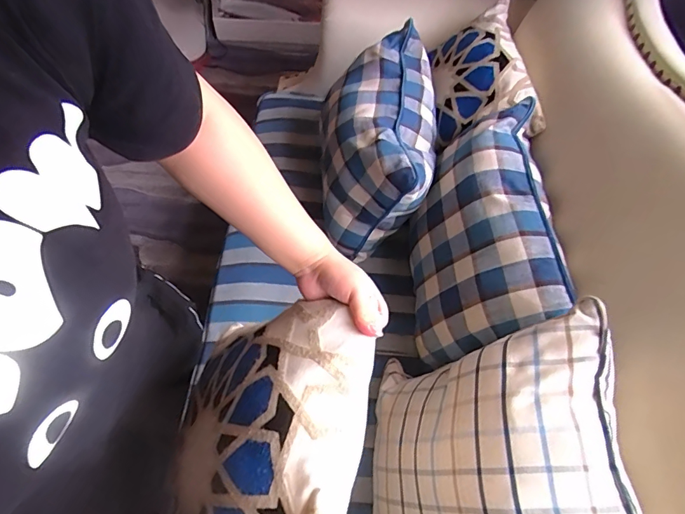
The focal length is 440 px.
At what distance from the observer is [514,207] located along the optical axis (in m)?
0.77

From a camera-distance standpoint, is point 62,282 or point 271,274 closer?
point 62,282

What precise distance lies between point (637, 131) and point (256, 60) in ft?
5.11

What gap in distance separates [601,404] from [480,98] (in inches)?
26.31

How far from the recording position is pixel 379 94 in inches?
36.13

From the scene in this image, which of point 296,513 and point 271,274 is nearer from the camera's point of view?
point 296,513

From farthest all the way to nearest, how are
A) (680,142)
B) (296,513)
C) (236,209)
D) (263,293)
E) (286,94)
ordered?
(286,94) > (263,293) > (680,142) > (236,209) > (296,513)

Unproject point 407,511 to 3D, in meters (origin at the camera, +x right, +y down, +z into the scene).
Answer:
(0.095, 0.371, 0.658)

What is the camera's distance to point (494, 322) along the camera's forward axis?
732mm

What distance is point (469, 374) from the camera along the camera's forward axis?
2.122 feet

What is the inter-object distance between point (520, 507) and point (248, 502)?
309mm

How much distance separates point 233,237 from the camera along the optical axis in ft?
3.44

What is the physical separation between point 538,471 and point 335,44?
1.10 meters

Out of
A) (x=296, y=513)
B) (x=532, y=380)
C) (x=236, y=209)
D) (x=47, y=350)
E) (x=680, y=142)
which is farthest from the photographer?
(x=680, y=142)

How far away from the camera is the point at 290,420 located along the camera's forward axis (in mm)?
452

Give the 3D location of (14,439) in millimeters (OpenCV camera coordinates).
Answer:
(-171, 95, 228)

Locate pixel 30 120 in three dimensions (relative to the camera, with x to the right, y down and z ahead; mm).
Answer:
(-147, -65, 204)

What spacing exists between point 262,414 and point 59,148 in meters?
0.34

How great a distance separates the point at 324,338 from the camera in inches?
19.55

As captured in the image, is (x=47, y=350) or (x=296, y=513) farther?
(x=296, y=513)

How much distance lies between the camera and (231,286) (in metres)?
1.01

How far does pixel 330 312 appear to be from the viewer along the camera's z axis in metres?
0.51

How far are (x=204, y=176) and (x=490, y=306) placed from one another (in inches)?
19.82
